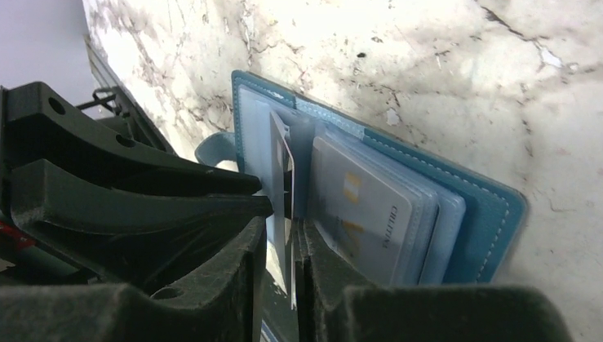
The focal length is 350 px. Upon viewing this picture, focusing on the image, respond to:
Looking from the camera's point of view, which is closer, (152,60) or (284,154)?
(284,154)

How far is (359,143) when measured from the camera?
0.13m

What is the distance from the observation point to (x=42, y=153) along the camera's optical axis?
13.5cm

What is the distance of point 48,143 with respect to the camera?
0.437 feet

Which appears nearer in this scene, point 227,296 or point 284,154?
point 227,296

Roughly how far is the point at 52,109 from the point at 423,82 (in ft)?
0.44

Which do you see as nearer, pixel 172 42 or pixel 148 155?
pixel 148 155

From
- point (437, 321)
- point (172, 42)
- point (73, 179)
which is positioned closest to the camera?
point (437, 321)

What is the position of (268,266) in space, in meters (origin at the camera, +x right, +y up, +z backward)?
(-0.023, -0.067, -0.247)

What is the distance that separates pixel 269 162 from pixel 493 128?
0.11m

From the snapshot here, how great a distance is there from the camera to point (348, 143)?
0.14 m

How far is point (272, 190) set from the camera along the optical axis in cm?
19.3

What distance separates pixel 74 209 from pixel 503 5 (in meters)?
0.14

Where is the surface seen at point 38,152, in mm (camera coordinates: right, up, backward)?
(-102, 7, -134)

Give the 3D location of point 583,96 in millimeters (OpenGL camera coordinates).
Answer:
(64, 17, -81)

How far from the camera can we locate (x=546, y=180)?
91 millimetres

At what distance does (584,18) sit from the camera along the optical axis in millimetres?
77

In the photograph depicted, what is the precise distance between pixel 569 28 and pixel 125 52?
44.5cm

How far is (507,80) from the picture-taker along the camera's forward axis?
0.304ft

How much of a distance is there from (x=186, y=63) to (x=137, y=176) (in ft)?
0.45

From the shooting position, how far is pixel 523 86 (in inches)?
3.55

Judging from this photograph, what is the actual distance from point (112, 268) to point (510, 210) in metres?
0.15

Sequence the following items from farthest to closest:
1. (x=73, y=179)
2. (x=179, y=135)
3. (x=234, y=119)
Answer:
(x=179, y=135), (x=234, y=119), (x=73, y=179)
